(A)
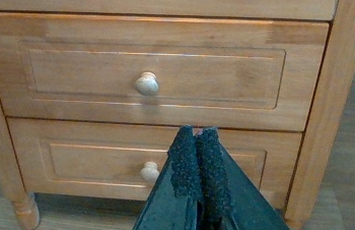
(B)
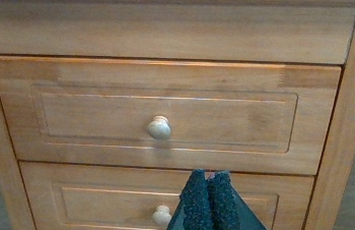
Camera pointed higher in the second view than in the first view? Yes.
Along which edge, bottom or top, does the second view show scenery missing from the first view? Top.
